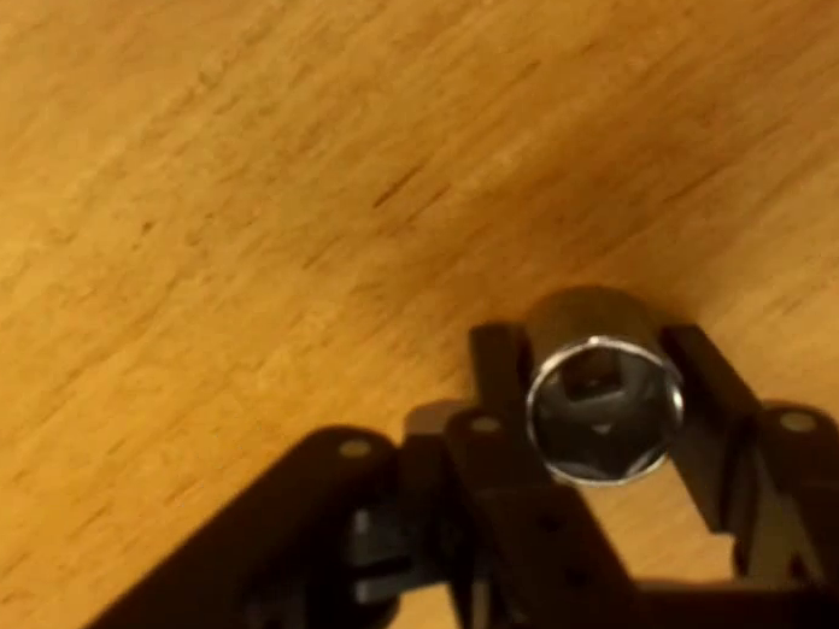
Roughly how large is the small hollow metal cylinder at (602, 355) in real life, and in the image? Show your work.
True size ~ 3.5 cm
Edges: (600, 286), (607, 484)
Apparent size = sqrt((607 - 600)**2 + (484 - 286)**2) = 198 px
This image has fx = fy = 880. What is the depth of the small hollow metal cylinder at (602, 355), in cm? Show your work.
Depth = focal length * true size / apparent size = 880 * 3.5 / 198 = 15.6 cm
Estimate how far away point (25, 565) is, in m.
0.190
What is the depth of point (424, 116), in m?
0.157
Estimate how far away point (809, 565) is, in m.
0.095
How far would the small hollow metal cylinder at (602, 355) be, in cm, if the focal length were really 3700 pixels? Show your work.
Depth = focal length * true size / apparent size = 3700 * 3.5 / 198 = 65.4 cm
